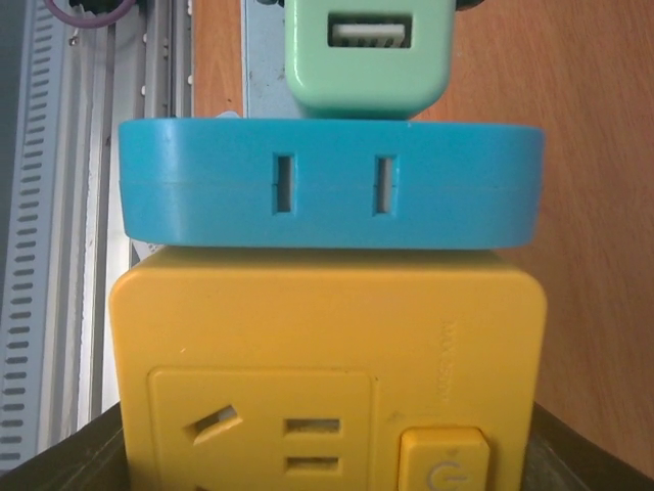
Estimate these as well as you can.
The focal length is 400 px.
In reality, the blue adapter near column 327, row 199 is 0.6 inches wide.
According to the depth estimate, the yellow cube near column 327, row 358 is 2.1 inches from the camera.
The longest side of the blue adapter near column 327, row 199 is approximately 2.3 inches.
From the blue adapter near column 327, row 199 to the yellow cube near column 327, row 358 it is 0.8 inches.
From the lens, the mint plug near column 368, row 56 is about 2.4 inches away.
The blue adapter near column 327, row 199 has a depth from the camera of 2.0 inches.
